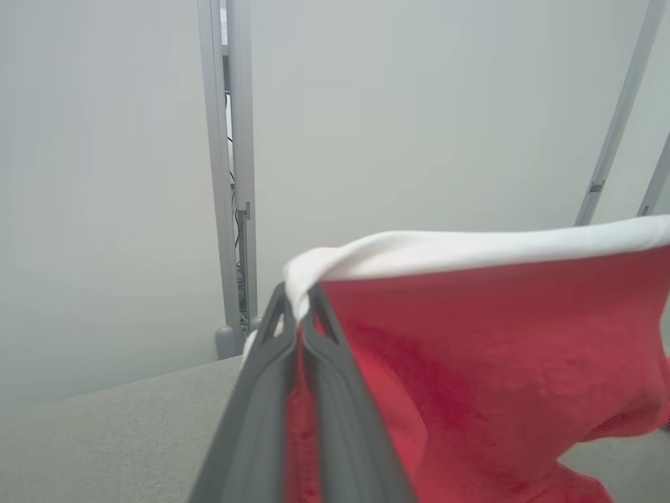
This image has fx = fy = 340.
Length of the straight line joining the spot at pixel x=667, y=462 and the spot at pixel x=102, y=147?
[A] 30.7 inches [B] 61.6 inches [C] 15.3 inches
-> [A]
Length of the straight line joining the spot at pixel x=97, y=84 and the spot at pixel x=175, y=227?
[A] 9.3 inches [B] 2.7 inches [C] 1.4 inches [D] 5.0 inches
-> [A]
Length of the straight line joining the spot at pixel x=178, y=452 and the spot at pixel x=407, y=93?
[A] 95.7 inches [B] 50.9 inches [C] 14.4 inches [D] 27.0 inches
-> [D]
In this picture, how far from the camera is the spot at pixel x=407, y=93?
[A] 26.9 inches [B] 44.6 inches
-> [A]
Give me the depth of the spot at pixel x=175, y=227.
[A] 22.9 inches [B] 13.7 inches
-> [A]
From this vantage point, how far off is the spot at pixel x=178, y=452?
[A] 22.0 inches [B] 41.0 inches [C] 76.3 inches [D] 11.8 inches
-> [D]
Which object, the spot at pixel x=192, y=440 or the spot at pixel x=97, y=84, has more distance to the camera?
[A] the spot at pixel x=192, y=440 [B] the spot at pixel x=97, y=84
-> [B]
